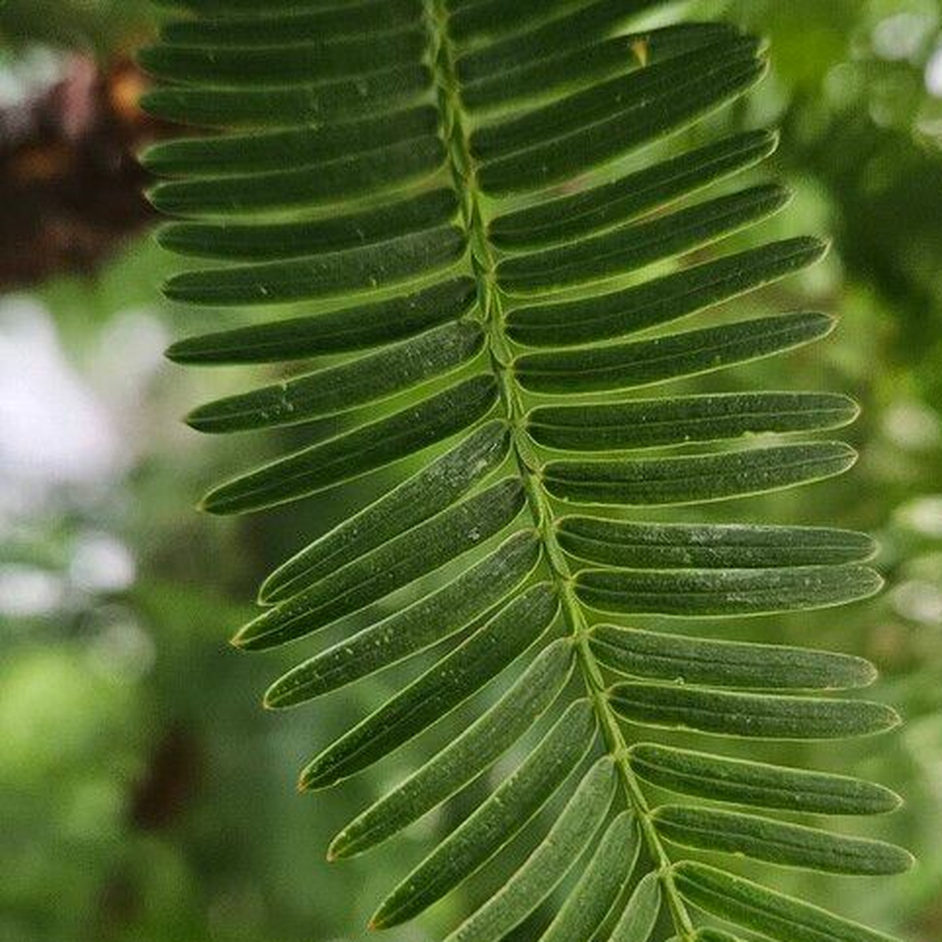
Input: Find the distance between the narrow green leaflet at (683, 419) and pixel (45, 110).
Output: The distance separating the narrow green leaflet at (683, 419) and pixel (45, 110) is roughly 7.7 centimeters.
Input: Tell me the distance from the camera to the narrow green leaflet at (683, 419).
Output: Along the camera's viewing axis, the narrow green leaflet at (683, 419) is 11.9 centimeters out.
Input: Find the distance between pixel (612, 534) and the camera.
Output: Pixel (612, 534) lies at roughly 12.0 centimeters from the camera.
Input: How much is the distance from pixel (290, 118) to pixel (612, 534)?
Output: In the real scene, pixel (290, 118) and pixel (612, 534) are separated by 3.2 centimeters, point to point.
